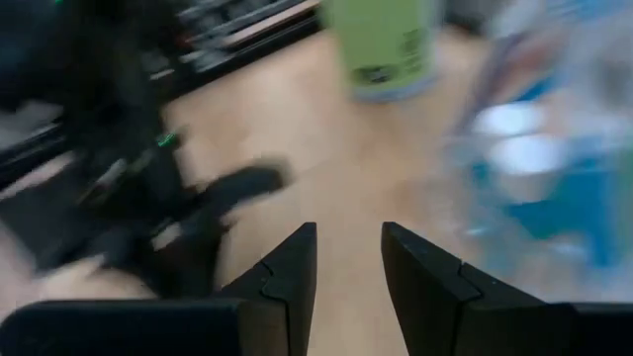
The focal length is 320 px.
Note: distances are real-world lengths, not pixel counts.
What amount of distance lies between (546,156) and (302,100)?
0.31 m

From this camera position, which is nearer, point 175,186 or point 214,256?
point 175,186

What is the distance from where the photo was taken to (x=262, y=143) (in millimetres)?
366

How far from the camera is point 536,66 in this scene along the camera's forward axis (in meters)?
0.16

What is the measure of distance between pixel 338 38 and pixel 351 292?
0.24 metres

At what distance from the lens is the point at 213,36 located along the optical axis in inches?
22.98

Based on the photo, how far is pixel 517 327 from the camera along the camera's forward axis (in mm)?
44

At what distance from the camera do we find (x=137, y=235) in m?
0.20

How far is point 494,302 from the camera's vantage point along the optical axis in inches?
2.24

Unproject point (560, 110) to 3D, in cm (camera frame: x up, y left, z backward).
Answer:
(3.2, -11.0, -14.3)

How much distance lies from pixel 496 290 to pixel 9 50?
0.592 feet

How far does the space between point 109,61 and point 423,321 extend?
0.19 metres

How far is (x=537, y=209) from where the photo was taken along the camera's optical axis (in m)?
0.14

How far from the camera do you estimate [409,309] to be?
81 mm

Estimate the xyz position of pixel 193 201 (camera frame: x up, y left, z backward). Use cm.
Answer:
(-1.4, 8.0, -20.5)

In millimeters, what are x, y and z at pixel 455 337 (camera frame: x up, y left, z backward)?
(-30, -26, -60)

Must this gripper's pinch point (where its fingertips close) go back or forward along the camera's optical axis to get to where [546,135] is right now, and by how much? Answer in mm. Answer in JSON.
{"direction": "forward", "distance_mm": 24}

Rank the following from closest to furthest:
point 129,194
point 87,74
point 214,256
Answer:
point 87,74 → point 129,194 → point 214,256

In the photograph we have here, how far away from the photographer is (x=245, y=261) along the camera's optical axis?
26.0cm

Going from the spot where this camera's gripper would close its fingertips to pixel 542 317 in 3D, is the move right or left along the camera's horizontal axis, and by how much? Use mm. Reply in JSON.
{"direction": "right", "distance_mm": 18}

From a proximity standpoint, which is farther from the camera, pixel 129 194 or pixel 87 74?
pixel 129 194

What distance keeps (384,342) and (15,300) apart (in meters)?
0.37

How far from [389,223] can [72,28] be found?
157 mm

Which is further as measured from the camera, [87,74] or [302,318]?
[87,74]

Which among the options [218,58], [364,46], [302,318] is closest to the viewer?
[302,318]

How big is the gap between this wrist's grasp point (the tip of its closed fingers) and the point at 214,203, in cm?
9.6

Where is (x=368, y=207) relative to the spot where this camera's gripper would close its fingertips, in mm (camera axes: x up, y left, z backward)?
(-4, -30, -149)
